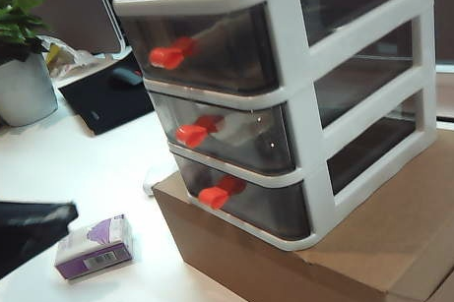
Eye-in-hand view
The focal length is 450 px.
width check, the box near (97,247) vs 3 centimetres: is it wider -> Yes.
How long is it, the box near (97,247), in centimetres? -> 8.0
Can you tell me which is farther away, the box near (97,247) or the drawer near (277,211)? -> box
Length of the straight line joining the box near (97,247) and the drawer near (277,211), in centimetres? -> 24.7
